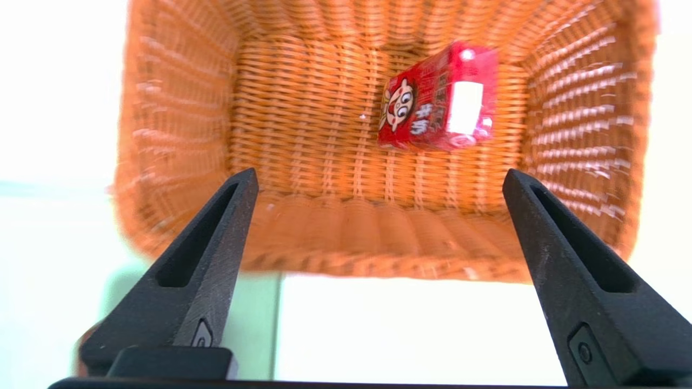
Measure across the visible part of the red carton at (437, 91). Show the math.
Actual size ≈ 5.3 cm
Edges: (435, 149), (440, 52)
Size in pixels = √((440 - 435)² + (149 - 52)²) = 97 px
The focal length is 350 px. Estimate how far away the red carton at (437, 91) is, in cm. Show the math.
Distance = focal length × actual size / size in pixels = 350 × 5.3 / 97 = 19.1 cm
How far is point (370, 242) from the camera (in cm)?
21.2
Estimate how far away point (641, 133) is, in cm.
20.2
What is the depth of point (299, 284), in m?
0.283
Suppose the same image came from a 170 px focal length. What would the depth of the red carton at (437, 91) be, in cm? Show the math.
Distance = focal length × actual size / size in pixels = 170 × 5.3 / 97 = 9.3 cm
